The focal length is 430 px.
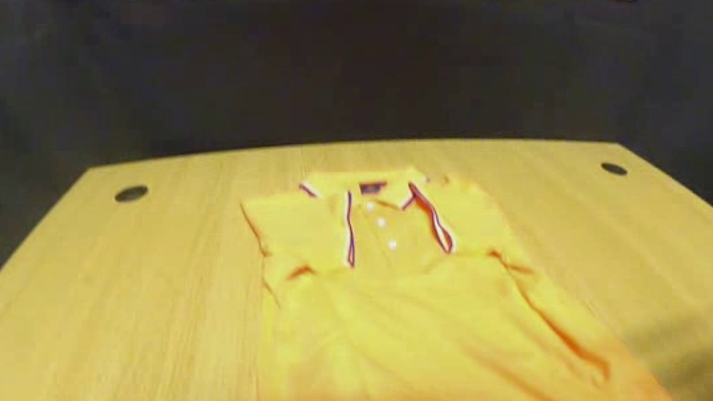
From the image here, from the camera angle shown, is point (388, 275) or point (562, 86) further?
point (562, 86)

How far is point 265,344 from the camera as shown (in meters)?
0.297

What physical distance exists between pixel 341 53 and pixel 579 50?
0.399 meters

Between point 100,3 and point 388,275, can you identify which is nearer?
point 388,275

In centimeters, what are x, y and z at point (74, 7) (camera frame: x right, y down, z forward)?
(-45.0, -39.5, 52.8)

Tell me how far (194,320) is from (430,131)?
1.948 ft

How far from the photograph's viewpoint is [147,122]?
0.681 m

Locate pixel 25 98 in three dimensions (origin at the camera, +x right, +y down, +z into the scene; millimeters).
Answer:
(-593, -243, 588)

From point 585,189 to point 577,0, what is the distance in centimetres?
34.6

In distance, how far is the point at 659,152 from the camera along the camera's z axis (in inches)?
24.41

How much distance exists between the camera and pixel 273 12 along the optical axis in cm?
61.7

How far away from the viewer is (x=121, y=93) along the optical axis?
2.100 ft

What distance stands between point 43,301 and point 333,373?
32.2 cm

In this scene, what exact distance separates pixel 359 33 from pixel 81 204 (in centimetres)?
54.2

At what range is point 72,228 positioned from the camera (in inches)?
19.10

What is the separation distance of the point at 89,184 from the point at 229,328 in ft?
1.640

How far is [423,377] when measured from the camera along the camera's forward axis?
10.35 inches

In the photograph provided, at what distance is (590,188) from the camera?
0.548 meters

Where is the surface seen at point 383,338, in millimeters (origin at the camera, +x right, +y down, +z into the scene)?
(22, 116, 300)

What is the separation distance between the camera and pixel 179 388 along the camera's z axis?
256 mm
